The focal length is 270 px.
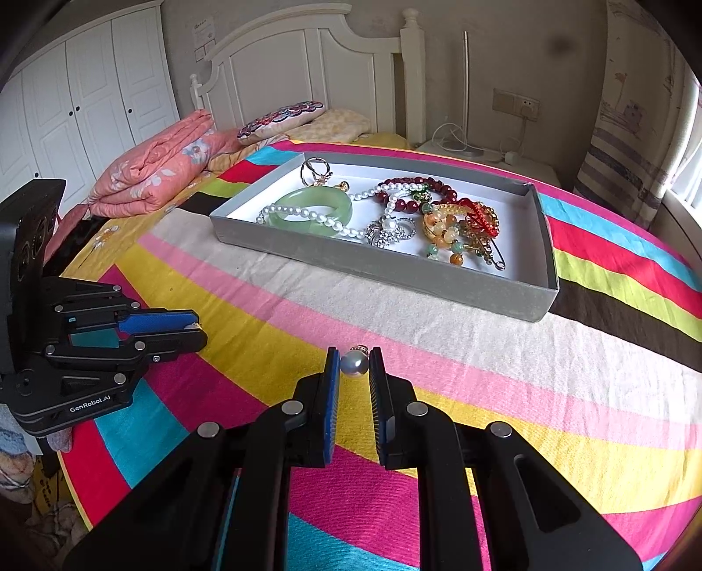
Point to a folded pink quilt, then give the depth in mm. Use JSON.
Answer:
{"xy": [154, 171], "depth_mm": 747}

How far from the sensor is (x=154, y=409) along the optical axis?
0.129 metres

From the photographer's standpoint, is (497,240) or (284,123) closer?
(497,240)

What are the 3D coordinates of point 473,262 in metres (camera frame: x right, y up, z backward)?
(0.092, 0.021, -0.192)

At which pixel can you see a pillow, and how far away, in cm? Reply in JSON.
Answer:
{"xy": [281, 119], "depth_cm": 80.8}

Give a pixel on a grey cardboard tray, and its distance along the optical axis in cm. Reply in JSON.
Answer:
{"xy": [395, 268], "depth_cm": 17.1}

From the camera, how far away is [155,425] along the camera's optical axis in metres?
0.122

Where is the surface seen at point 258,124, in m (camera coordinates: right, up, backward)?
(-0.350, 0.615, -0.824)

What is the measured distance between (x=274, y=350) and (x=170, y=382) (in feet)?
0.264

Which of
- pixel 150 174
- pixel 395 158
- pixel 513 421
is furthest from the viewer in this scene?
pixel 150 174

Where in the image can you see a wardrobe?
[79, 101]

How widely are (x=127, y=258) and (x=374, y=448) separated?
36.3 cm

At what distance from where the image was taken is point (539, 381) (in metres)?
0.123

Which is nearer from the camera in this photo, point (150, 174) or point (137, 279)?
point (137, 279)

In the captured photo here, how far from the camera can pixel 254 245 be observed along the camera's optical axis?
0.731 feet

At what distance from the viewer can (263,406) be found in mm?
133

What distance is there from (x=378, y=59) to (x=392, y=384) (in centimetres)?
113.9

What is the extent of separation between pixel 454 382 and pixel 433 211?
0.459ft

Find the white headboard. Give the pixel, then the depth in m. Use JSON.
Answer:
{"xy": [307, 66], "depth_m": 0.888}

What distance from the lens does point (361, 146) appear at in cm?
41.3

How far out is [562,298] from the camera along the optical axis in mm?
161

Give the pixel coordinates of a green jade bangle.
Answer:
(338, 205)

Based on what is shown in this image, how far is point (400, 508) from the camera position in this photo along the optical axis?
91 mm
